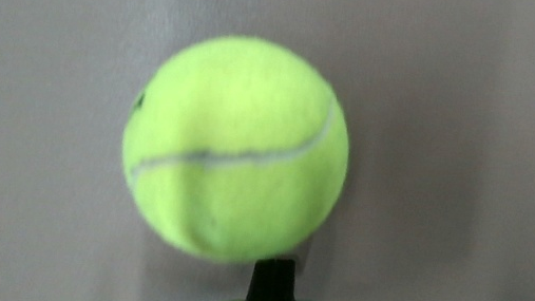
Prompt: I'd like to know the width of the yellow-green tennis ball.
Response: ~61 mm

